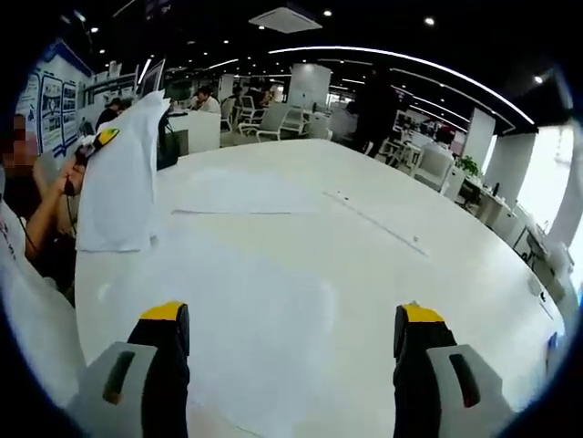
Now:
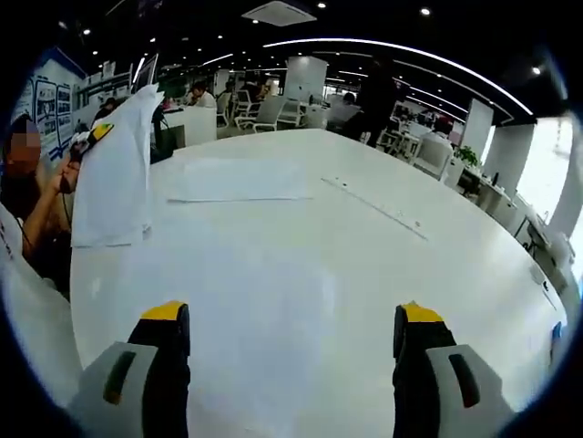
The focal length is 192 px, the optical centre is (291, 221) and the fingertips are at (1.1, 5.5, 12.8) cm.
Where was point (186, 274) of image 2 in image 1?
[192, 283]
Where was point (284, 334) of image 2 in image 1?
[284, 342]
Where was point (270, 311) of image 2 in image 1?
[271, 321]
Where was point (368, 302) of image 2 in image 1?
[366, 314]
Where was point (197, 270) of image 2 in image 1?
[202, 280]
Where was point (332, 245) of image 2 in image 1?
[333, 259]
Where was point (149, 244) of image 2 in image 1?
[156, 251]
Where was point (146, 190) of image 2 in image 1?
[153, 198]
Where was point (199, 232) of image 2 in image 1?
[205, 243]
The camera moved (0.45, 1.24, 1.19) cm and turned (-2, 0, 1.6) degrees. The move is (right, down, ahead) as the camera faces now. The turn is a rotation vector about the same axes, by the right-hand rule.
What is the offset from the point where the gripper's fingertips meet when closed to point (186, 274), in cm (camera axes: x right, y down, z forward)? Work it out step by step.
In image 1: (192, 283)
Lens distortion: too large to triangulate
Depth ≈ 20.3 cm
Right of the camera ≈ -12.9 cm
Down from the camera ≈ 6.5 cm
From the fingertips = (right, down, depth) - fingertips = (-12.9, 6.5, 20.3) - (1.1, 5.5, 12.8) = (-14.0, 1.0, 7.5) cm
Between the fingers? no
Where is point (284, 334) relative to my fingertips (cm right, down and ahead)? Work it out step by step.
In image 1: (284, 342)
Lens distortion: too large to triangulate
Depth ≈ 16.7 cm
Right of the camera ≈ -0.8 cm
Down from the camera ≈ 11.2 cm
From the fingertips = (right, down, depth) - fingertips = (-0.8, 11.2, 16.7) - (1.1, 5.5, 12.8) = (-1.9, 5.7, 3.9) cm
Between the fingers? no
